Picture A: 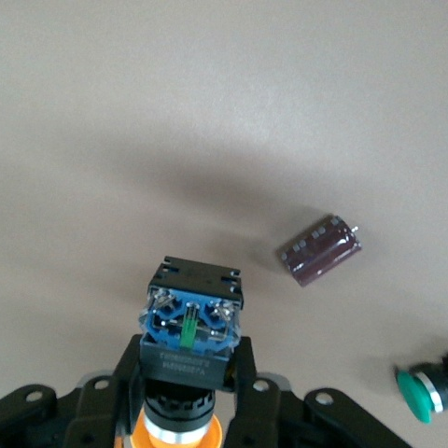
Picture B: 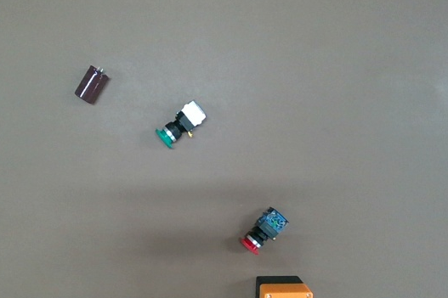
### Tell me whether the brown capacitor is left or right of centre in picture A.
right

